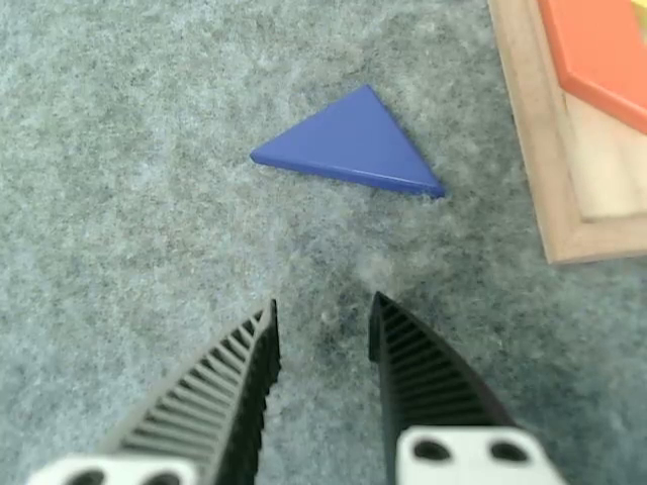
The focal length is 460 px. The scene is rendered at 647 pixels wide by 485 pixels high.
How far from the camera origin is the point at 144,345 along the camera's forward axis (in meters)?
0.161

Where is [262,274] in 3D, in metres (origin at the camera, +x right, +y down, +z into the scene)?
(-0.018, 0.013, 0.159)

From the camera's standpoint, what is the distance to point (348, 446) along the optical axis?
0.145 meters

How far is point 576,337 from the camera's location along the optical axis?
0.138 m

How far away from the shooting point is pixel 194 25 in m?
0.189

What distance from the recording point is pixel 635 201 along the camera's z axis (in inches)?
5.56

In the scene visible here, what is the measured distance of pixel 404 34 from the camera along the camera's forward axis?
0.571 feet

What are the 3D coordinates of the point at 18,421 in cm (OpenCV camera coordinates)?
(-10.4, 6.5, 16.2)

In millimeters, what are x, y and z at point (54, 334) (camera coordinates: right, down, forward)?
(-93, 35, 166)

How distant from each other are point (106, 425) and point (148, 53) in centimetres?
14.4

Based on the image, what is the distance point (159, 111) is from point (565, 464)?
7.30 inches

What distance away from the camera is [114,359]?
16.1 centimetres

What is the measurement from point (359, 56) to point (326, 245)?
0.246 ft

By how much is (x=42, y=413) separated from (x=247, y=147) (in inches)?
4.70

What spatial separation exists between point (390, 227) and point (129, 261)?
0.094 metres

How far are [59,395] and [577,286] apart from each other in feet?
0.576

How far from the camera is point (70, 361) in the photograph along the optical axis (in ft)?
0.536

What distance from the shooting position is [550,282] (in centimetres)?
14.2
